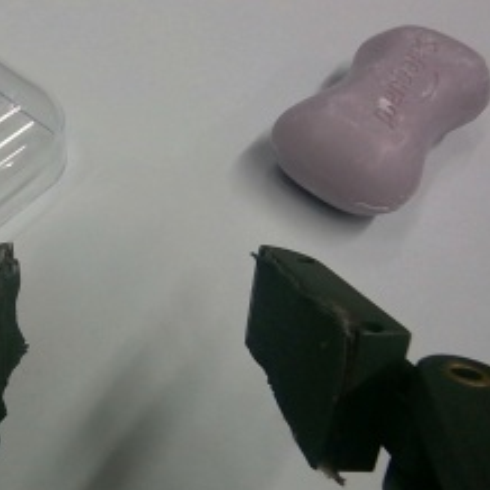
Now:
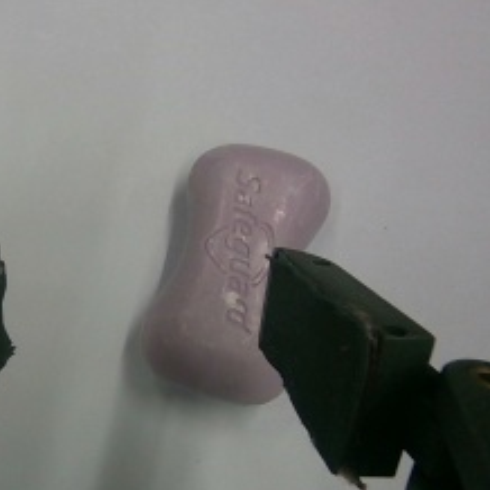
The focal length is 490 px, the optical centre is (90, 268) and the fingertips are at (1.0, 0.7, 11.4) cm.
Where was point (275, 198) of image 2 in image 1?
[448, 58]
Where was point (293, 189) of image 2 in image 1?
[466, 60]
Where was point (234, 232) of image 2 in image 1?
[401, 66]
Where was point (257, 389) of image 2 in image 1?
[382, 192]
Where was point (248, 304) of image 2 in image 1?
[395, 110]
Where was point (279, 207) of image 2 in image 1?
[449, 66]
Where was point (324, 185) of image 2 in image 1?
[489, 77]
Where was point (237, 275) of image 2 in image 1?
[393, 91]
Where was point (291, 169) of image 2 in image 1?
[466, 49]
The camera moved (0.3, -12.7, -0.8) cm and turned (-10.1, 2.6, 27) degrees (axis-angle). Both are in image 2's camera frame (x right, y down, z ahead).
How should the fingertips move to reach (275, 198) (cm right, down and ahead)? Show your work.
Same point in image 1: (448, 58)
Lens distortion: small
Without the rotation = (448, 58) rotated by (10.1, -2.6, -27) degrees = (292, -199)
Shift in y = -199 - 198 = -397 px
Pixels from centre = -199 - 268 = -467 px
Depth = (focal length * move down - pixels from centre * move ahead) / shift = (490 * (-12.7) - (-467) * (-0.8)) / (-397) = (-6223 - 373.6) / (-397) = -6596.6 / (-397) = 16.6 cm
Right of the camera = (x - centre x) * depth / focal length = (275 - 90) * 16.6 / 490 = 6.3 cm
Down from the camera = (y - centre y) * depth / focal length = (198 - 268) * 16.6 / 490 = -2.4 cm
Offset = (right, down, depth) - fingertips = (6.3, -2.4, 16.6) - (1.0, 0.7, 11.4) = (5.3, -3.1, 5.2) cm
Between the fingers? no
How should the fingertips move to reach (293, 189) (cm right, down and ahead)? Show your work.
Same point in image 1: (466, 60)
Lens distortion: small
Without the rotation = (466, 60) rotated by (10.1, -2.6, -27) degrees = (310, -206)
Shift in y = -206 - 189 = -395 px
Pixels from centre = -206 - 268 = -474 px
Depth = (focal length * move down - pixels from centre * move ahead) / shift = (490 * (-12.7) - (-474) * (-0.8)) / (-395) = (-6223 - 379.2) / (-395) = -6602.2 / (-395) = 16.7 cm
Right of the camera = (x - centre x) * depth / focal length = (293 - 90) * 16.7 / 490 = 6.9 cm
Down from the camera = (y - centre y) * depth / focal length = (189 - 268) * 16.7 / 490 = -2.7 cm
Offset = (right, down, depth) - fingertips = (6.9, -2.7, 16.7) - (1.0, 0.7, 11.4) = (5.9, -3.4, 5.3) cm
Between the fingers? no
